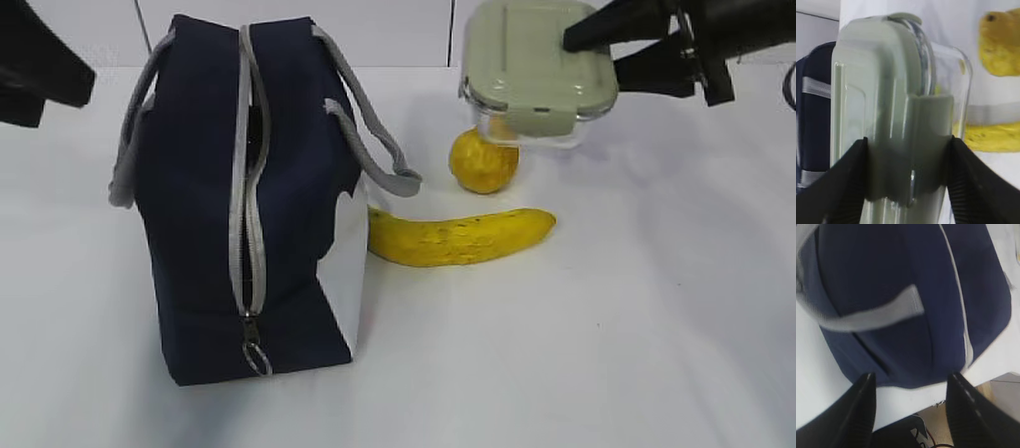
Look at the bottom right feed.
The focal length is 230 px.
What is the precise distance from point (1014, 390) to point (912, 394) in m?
1.105

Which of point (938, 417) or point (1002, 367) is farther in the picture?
point (938, 417)

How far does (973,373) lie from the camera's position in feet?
1.396

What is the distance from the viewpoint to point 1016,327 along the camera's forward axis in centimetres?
49.1

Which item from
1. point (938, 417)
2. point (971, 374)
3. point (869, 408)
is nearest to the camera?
point (869, 408)

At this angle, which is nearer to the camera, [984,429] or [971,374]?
[984,429]

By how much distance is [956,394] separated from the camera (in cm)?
10.1

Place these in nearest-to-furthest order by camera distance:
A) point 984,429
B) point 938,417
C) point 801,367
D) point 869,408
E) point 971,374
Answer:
point 984,429
point 869,408
point 801,367
point 971,374
point 938,417

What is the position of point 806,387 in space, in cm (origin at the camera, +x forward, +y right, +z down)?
(30.9, -13.4, 6.8)

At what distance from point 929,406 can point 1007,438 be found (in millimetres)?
331

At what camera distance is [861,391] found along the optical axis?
0.095m

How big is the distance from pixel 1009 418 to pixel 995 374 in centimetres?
39.5

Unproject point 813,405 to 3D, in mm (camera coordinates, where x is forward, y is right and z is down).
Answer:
(311, -126, 92)

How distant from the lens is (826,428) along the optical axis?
70 mm

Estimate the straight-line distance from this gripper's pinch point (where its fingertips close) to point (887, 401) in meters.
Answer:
0.245

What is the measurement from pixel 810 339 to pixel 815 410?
0.096 meters

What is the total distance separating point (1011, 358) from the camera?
0.473 meters

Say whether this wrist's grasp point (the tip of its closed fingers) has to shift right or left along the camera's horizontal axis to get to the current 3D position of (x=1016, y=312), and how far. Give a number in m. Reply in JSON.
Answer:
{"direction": "right", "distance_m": 0.229}

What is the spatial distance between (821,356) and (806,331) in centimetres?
3.9

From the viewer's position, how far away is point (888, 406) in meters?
0.354

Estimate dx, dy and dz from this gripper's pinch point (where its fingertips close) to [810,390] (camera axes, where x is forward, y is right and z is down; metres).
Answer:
(0.190, -0.131, 0.042)

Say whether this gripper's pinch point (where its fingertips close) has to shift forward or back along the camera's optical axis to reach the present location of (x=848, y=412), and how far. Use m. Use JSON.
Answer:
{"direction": "back", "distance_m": 0.040}

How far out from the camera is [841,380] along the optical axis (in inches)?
12.90

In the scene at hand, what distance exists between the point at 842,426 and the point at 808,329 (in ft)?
0.887

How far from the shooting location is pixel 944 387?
1.310 ft

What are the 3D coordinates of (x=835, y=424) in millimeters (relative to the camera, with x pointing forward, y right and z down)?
(73, -22, 28)

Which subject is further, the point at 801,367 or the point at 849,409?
the point at 801,367
